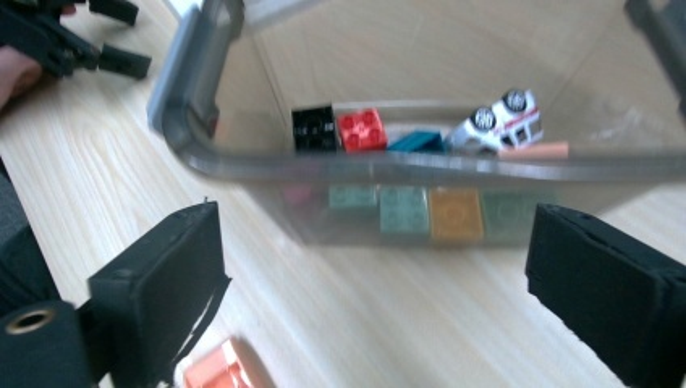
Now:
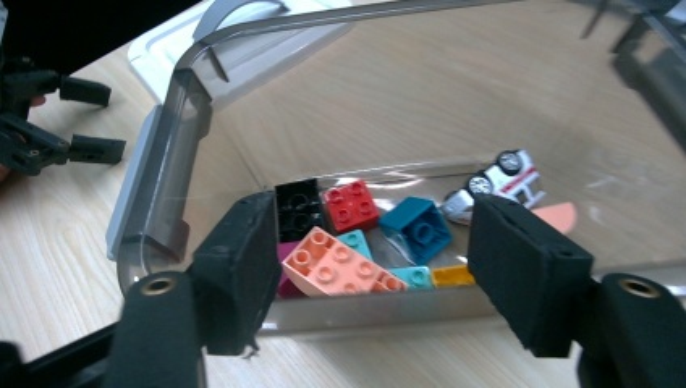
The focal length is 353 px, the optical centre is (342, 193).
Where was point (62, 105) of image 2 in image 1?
[90, 20]
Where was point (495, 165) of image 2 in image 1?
[501, 101]
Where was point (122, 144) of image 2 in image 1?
[147, 61]
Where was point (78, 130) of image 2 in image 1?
[105, 45]
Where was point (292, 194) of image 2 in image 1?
[307, 117]
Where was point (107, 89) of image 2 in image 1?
[135, 8]
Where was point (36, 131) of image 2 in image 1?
[69, 35]
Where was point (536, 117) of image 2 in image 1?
[544, 65]
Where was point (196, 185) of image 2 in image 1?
[226, 82]
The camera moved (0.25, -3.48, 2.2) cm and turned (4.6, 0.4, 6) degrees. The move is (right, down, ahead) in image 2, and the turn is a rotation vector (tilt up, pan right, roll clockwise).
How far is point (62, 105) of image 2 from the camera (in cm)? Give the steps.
Match in image 1: (90, 20)
Lens distortion: small
Without the rotation = (90, 20) rotated by (-4.6, -0.4, -6) degrees = (80, 79)
Shift in y = 79 − 105 = -26 px
Pixels from centre = 79 − 193 = -114 px
Depth = (focal length × move down − pixels from centre × move ahead) ÷ shift = (353 × (-3.48) − (-114) × 2.2) ÷ (-26) = (-1228.44 − (-250.8)) ÷ (-26) = -977.64 ÷ (-26) = 37.6 cm
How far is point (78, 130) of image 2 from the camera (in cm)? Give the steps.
Match in image 1: (105, 45)
Lens distortion: small
Without the rotation = (105, 45) rotated by (-4.6, -0.4, -6) degrees = (95, 101)
Shift in y = 101 − 130 = -29 px
Pixels from centre = 101 − 193 = -92 px
Depth = (focal length × move down − pixels from centre × move ahead) ÷ shift = (353 × (-3.48) − (-92) × 2.2) ÷ (-29) = (-1228.44 − (-202.4)) ÷ (-29) = -1026.04 ÷ (-29) = 35.4 cm
